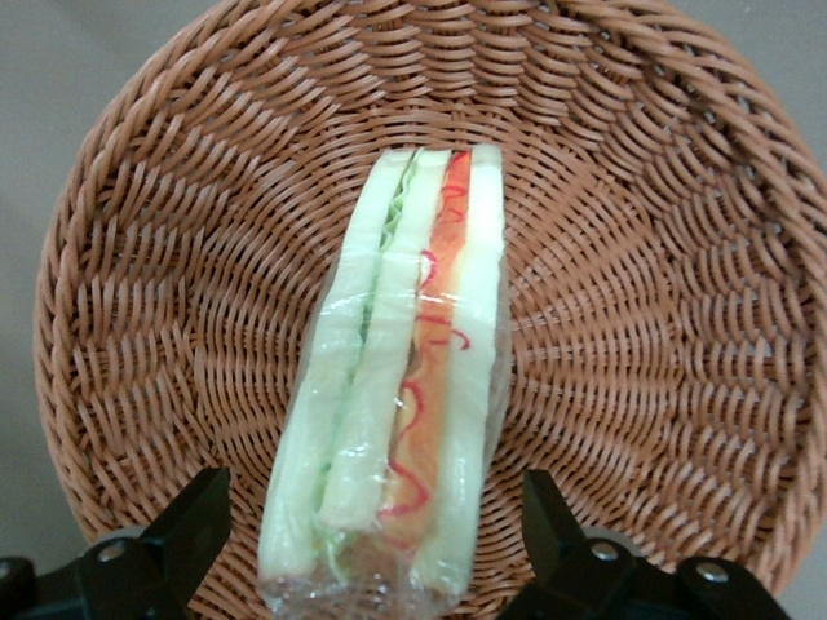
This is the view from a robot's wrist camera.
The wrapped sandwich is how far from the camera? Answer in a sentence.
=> It's 4.8 inches away.
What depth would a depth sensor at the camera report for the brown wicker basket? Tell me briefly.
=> Roughly 7.8 inches from the viewpoint.
